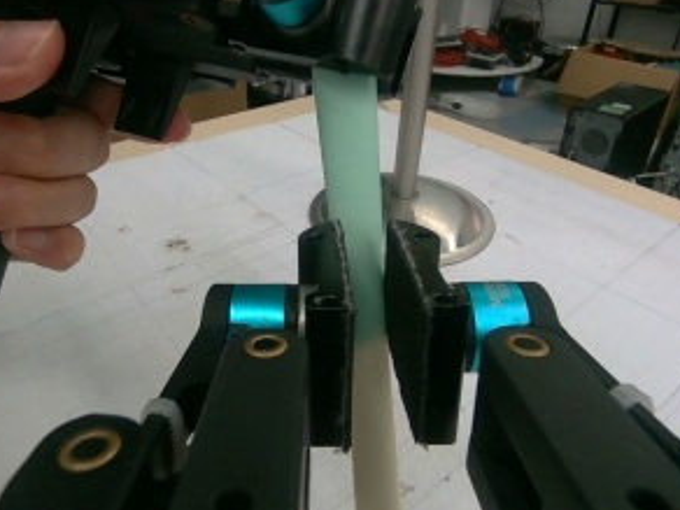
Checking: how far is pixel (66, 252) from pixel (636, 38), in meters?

About 3.756 m apart.

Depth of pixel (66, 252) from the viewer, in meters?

Close to 0.169 m.

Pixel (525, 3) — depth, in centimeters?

Roughly 330.0 cm from the viewpoint.

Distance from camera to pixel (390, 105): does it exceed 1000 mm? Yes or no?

no

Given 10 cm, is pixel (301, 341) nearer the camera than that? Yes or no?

yes

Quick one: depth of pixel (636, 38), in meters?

Roughly 3.135 m from the viewpoint.

